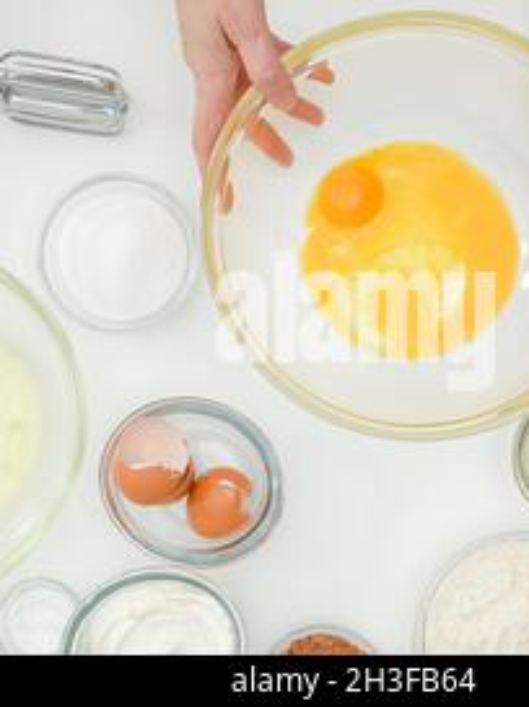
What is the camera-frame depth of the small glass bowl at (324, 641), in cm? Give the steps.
Edge pixels: (274, 650), (376, 650)
True span across the line of sight ≈ 8.3 cm
Span in the image = 376 - 274 = 102 px
Focal length ≈ 1150 px
Depth = focal length * true span / span in the image = 1150 * 8.3 / 102 = 93.6 cm
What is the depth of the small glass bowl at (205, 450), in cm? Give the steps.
Edge pixels: (99, 482), (283, 482)
True span across the line of sight ≈ 15.1 cm
Span in the image = 283 - 99 = 184 px
Depth = focal length * true span / span in the image = 1150 * 15.1 / 184 = 94.4 cm
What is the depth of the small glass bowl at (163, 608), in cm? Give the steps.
Edge pixels: (66, 627), (242, 627)
True span across the line of sight ≈ 14.1 cm
Span in the image = 242 - 66 = 176 px
Depth = focal length * true span / span in the image = 1150 * 14.1 / 176 = 92.1 cm
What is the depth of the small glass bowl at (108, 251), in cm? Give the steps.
Edge pixels: (38, 251), (196, 251)
True span across the line of sight ≈ 13.2 cm
Span in the image = 196 - 38 = 158 px
Depth = focal length * true span / span in the image = 1150 * 13.2 / 158 = 96.1 cm
